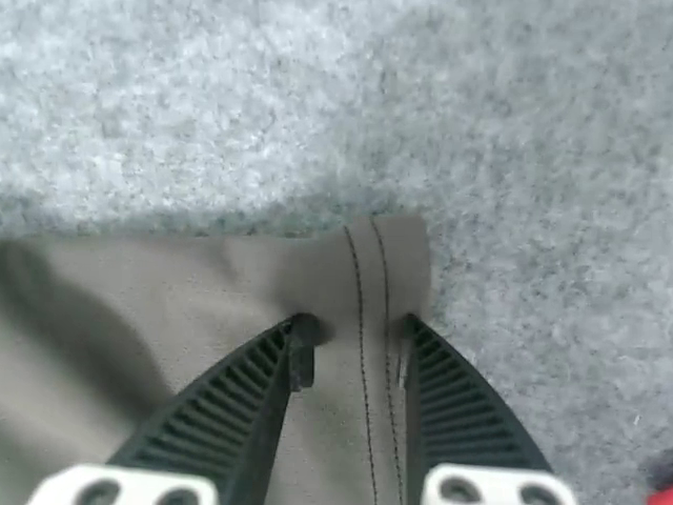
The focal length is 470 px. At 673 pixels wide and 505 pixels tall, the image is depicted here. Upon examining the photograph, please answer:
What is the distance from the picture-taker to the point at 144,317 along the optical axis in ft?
0.431

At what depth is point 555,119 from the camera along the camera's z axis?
0.122 meters

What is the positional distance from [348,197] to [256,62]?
0.134ft

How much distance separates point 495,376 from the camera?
0.472 feet

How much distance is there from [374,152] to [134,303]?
7.7cm

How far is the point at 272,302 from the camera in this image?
0.130 m

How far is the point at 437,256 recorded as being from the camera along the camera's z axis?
0.435 feet

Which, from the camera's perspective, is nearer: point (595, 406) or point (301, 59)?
point (301, 59)

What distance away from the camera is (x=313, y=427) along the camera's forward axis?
0.140 m

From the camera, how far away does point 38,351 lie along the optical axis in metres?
0.132

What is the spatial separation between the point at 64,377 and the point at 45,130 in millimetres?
68

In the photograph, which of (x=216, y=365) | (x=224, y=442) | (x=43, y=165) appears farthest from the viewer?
(x=43, y=165)

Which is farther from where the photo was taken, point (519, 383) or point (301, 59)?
point (519, 383)

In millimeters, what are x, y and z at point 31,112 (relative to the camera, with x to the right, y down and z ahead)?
(-82, -37, 123)

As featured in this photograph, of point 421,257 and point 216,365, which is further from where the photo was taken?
point 421,257

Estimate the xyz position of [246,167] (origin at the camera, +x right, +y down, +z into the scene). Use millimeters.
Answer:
(-27, -23, 127)

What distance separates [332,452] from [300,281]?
0.055 metres

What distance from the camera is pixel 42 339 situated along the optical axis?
0.431 feet

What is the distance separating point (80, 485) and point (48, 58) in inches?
4.05

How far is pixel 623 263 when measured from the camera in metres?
0.134

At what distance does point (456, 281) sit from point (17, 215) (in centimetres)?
12.3

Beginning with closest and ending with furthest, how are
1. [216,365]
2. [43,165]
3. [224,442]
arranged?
1. [224,442]
2. [216,365]
3. [43,165]

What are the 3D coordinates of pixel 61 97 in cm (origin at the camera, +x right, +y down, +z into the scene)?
(-7.3, -4.0, 12.2)
